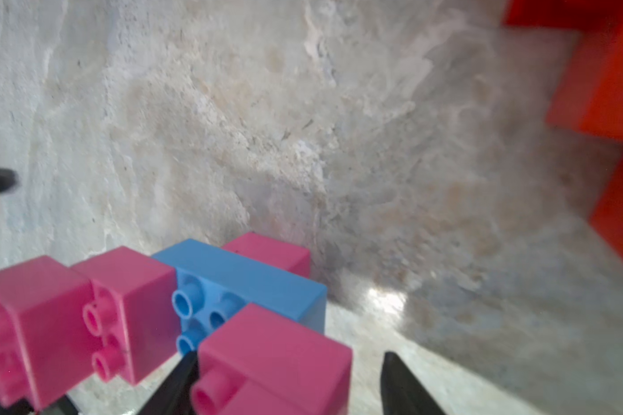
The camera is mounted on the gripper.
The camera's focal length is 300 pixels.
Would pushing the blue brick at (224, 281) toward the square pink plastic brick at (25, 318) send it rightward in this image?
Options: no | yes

no

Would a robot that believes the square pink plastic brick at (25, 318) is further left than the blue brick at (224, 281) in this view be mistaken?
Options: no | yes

no

